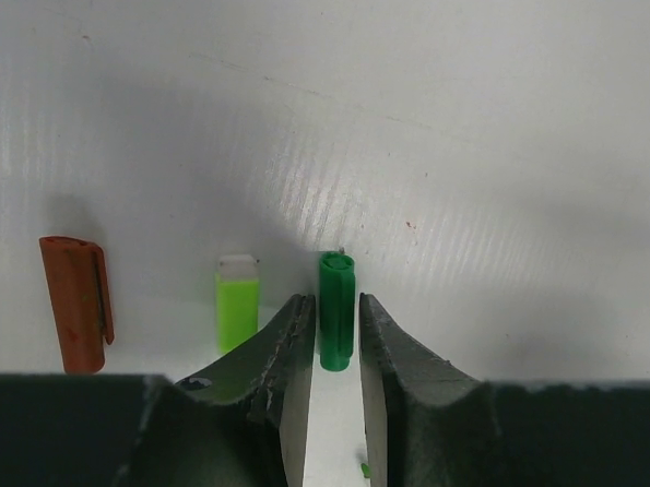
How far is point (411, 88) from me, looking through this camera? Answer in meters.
0.142 m
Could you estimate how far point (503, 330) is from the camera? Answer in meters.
0.183 m
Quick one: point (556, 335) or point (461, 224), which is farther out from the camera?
point (556, 335)
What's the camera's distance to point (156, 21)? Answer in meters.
0.116 m
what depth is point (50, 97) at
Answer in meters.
0.113 m
